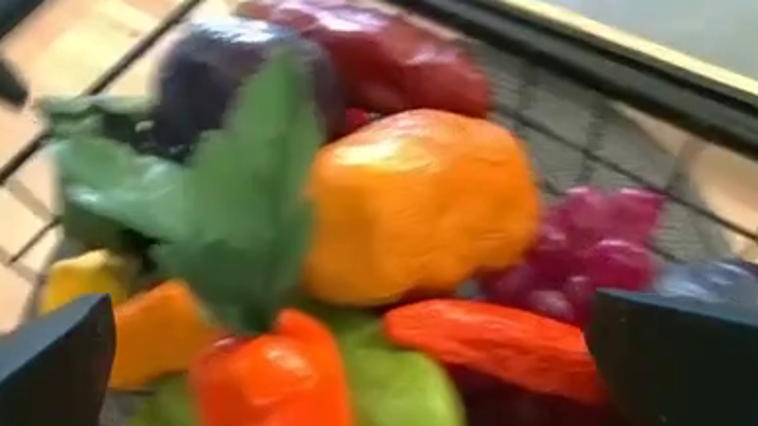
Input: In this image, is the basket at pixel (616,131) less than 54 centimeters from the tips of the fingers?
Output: yes
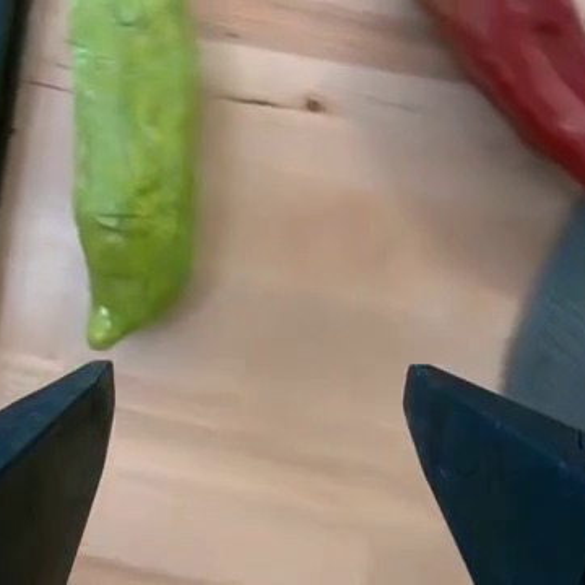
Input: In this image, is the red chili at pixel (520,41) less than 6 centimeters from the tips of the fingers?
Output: no
